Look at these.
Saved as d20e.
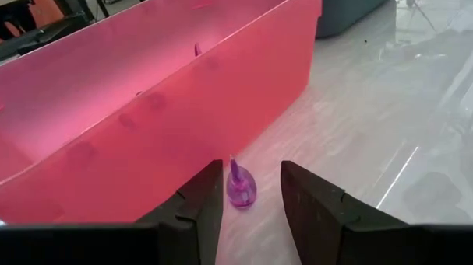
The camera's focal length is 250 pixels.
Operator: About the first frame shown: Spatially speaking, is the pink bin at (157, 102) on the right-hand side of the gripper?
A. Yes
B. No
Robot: B
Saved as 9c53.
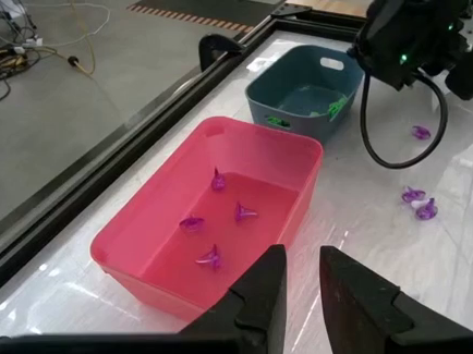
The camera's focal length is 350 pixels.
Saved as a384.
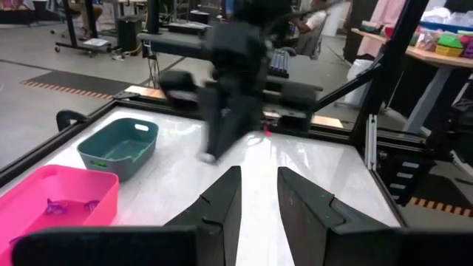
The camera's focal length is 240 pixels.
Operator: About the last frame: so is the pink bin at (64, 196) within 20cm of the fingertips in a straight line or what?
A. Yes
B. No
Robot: B
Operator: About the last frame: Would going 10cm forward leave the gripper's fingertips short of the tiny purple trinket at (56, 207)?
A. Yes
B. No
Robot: A
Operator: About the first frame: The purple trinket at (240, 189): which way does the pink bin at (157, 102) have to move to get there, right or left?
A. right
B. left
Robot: A
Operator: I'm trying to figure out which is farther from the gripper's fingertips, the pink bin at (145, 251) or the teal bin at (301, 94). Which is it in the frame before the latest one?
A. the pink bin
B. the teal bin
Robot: B
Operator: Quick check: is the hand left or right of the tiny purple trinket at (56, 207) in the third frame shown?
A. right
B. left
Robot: A
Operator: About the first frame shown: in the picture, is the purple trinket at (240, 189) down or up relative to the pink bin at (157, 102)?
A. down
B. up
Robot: A
